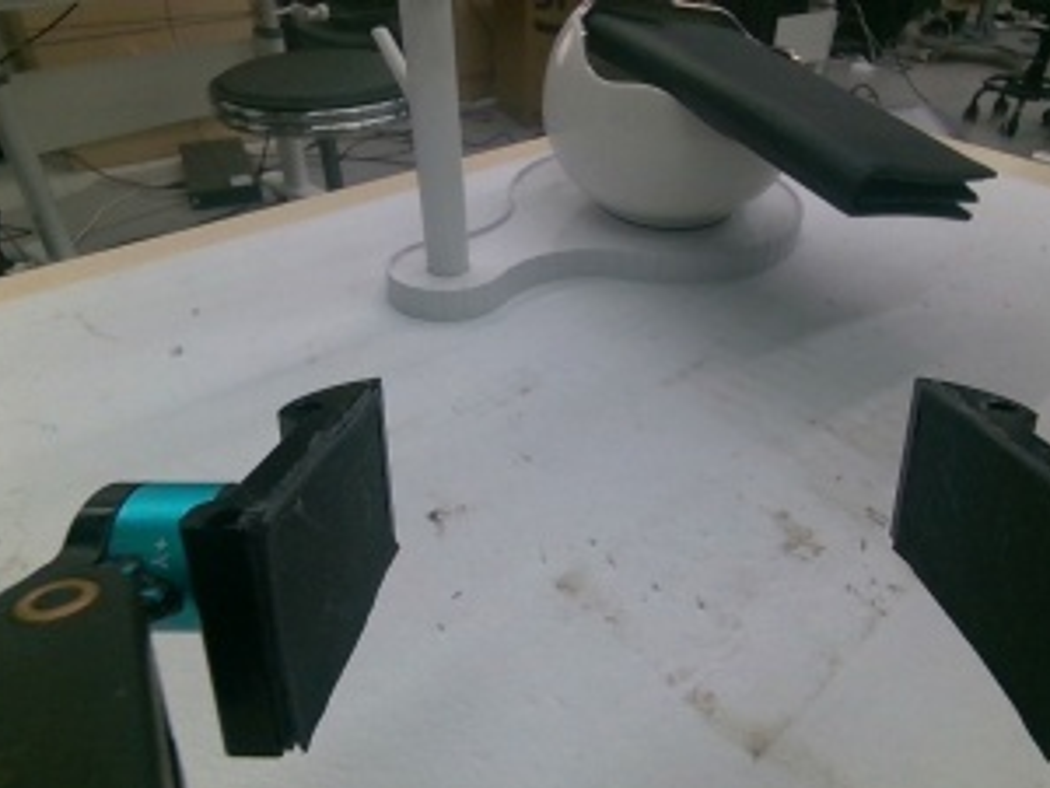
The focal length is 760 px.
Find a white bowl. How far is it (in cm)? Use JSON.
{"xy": [645, 159], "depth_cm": 35.7}
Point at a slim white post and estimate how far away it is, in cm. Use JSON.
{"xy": [432, 85], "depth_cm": 30.5}
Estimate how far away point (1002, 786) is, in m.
0.182
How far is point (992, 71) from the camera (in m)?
3.363
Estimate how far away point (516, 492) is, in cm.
25.8
